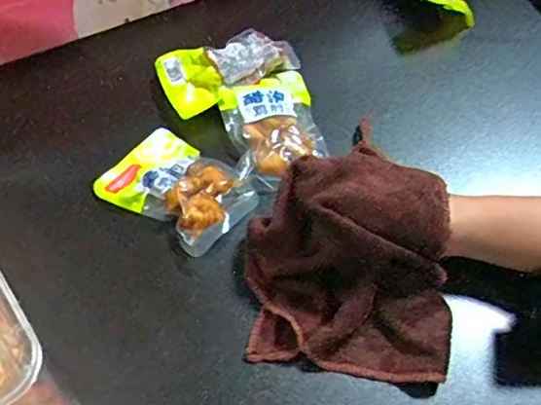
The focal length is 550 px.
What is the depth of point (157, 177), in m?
0.42
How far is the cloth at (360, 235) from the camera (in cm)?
36.4
